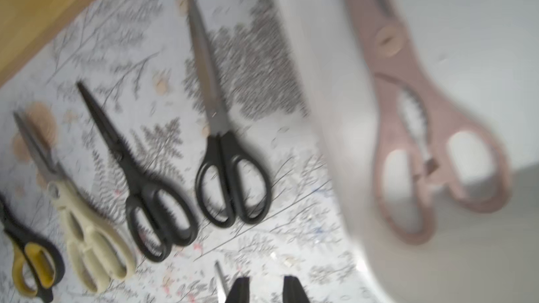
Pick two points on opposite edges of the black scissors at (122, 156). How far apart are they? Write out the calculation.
True size: about 16.8 cm
Edge pixels: (80, 82), (173, 244)
Size in pixels = sqrt((173 - 80)^2 + (244 - 82)^2) = 187 px
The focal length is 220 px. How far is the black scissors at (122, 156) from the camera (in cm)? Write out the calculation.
Depth = focal length * true size / size in pixels = 220 * 16.8 / 187 = 19.8 cm
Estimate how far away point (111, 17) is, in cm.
19.3
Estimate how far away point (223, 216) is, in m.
0.200
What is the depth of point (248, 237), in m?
0.198
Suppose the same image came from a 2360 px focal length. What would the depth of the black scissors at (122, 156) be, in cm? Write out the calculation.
Depth = focal length * true size / size in pixels = 2360 * 16.8 / 187 = 212.0 cm
